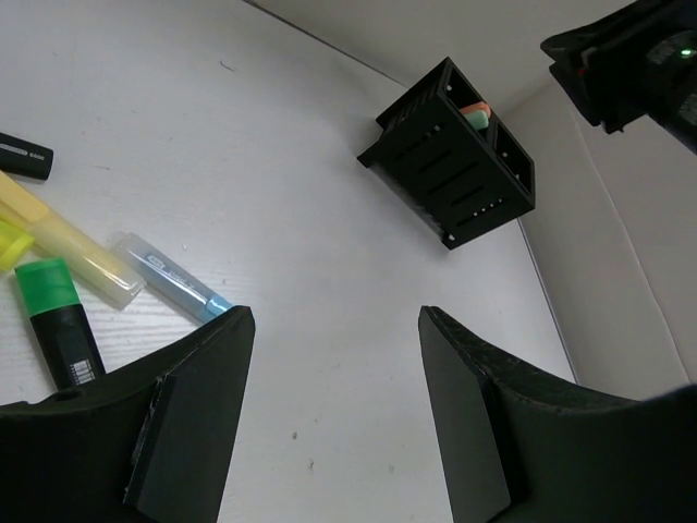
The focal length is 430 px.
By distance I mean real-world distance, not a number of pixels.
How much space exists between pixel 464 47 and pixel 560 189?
1.057ft

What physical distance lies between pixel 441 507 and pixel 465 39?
658 mm

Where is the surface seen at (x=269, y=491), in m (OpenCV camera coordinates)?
(-0.059, 0.162, 0.306)

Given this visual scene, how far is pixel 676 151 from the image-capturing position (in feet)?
2.205

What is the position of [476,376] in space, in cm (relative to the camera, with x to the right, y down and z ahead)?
(2.5, 2.1, 8.3)

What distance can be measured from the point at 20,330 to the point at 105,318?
0.045 m

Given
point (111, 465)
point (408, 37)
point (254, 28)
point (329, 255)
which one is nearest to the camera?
point (111, 465)

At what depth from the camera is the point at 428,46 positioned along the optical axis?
0.675m

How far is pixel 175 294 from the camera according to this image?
311 millimetres

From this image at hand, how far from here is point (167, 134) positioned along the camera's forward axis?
1.190 feet

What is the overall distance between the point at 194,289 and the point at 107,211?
82mm

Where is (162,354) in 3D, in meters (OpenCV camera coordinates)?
(-0.044, 0.020, 0.099)

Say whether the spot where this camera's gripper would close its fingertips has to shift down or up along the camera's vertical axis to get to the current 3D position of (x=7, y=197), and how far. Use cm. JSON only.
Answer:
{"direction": "up", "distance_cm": 5.8}

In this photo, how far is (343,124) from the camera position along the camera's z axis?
0.544m

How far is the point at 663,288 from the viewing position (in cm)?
68.1

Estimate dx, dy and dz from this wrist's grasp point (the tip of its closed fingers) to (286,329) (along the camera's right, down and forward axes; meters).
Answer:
(-0.050, 0.037, 0.220)

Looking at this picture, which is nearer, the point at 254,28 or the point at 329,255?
the point at 329,255

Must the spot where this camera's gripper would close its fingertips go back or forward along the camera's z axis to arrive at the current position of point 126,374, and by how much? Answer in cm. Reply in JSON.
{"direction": "back", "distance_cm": 6.3}

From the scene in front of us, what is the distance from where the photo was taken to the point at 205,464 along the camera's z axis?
100 millimetres

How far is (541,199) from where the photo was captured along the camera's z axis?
836mm

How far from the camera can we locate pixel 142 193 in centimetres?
32.7

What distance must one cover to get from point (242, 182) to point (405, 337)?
23.5 cm

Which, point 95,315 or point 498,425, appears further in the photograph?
point 95,315

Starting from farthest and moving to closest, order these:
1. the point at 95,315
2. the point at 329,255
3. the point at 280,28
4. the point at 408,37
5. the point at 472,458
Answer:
the point at 408,37 > the point at 280,28 > the point at 329,255 > the point at 95,315 > the point at 472,458

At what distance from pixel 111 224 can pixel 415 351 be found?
0.319 m

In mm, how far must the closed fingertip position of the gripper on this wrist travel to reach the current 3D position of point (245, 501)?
215
